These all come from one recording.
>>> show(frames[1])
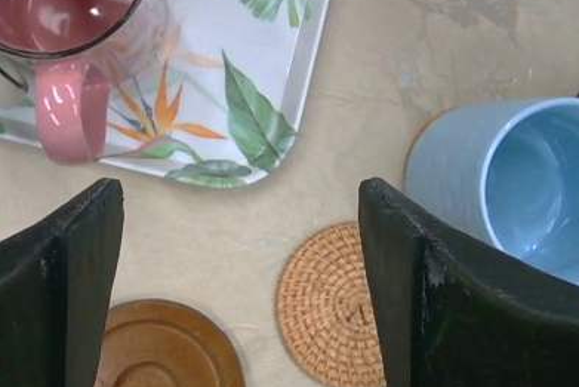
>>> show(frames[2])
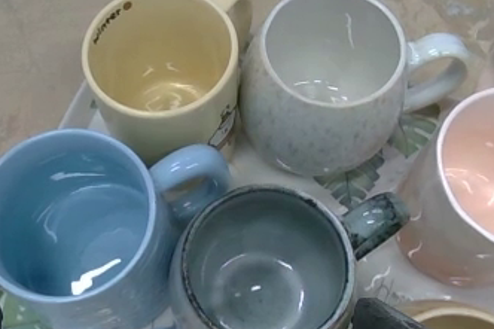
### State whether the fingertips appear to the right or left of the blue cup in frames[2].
right

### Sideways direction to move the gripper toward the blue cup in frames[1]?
right

